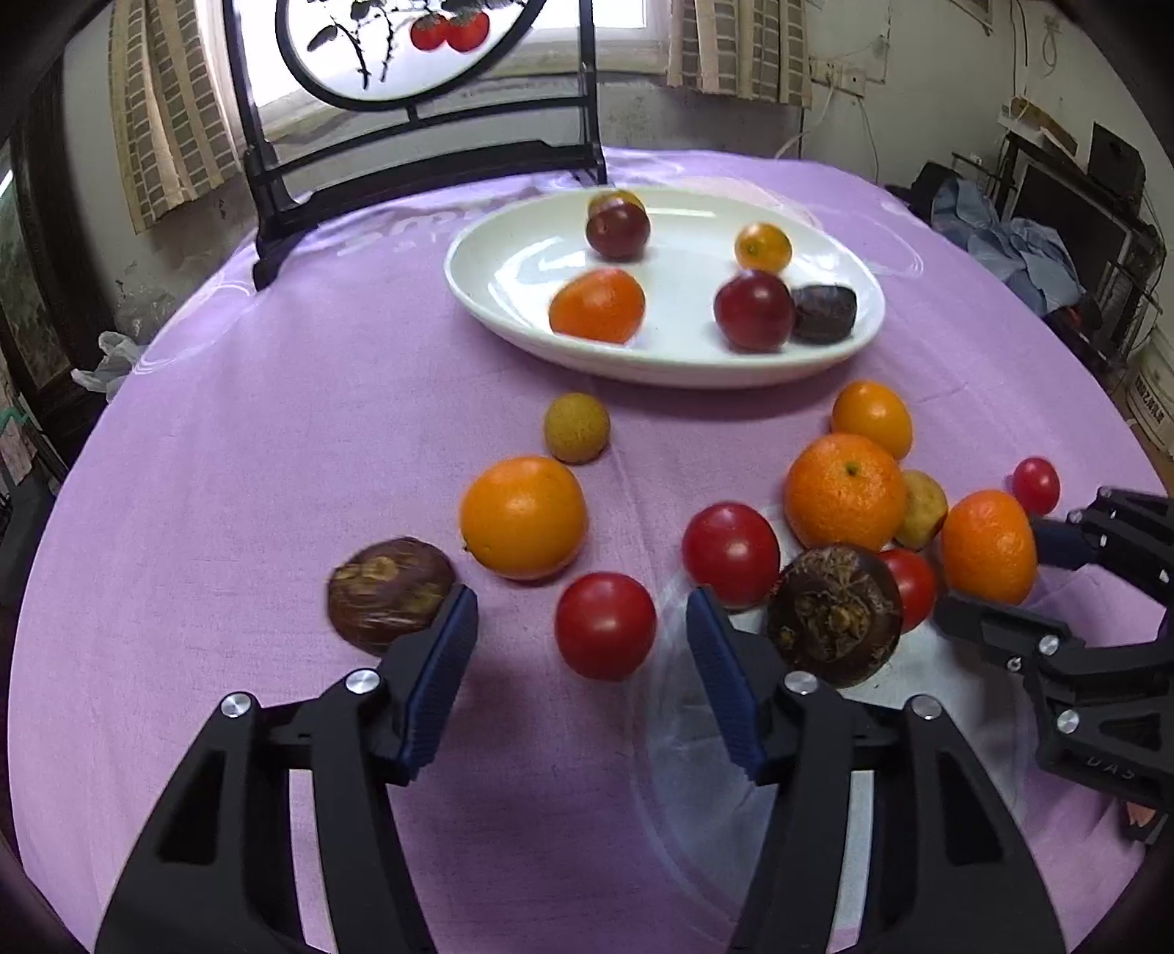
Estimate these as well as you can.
So how far away from us is the red tomato in this picture?
a: 2.4 cm
b: 4.0 cm
c: 11.1 cm
d: 6.7 cm
=> c: 11.1 cm
Can you see whether the dark brown round fruit at pixel x=388, y=594 or the small yellowish-brown fruit at pixel x=576, y=427 is farther from the camera?
a: the small yellowish-brown fruit
b: the dark brown round fruit
=> a: the small yellowish-brown fruit
How wide must the gripper open to fit around the red tomato?
a: 5.3 cm
b: 2.7 cm
c: 10.1 cm
=> b: 2.7 cm
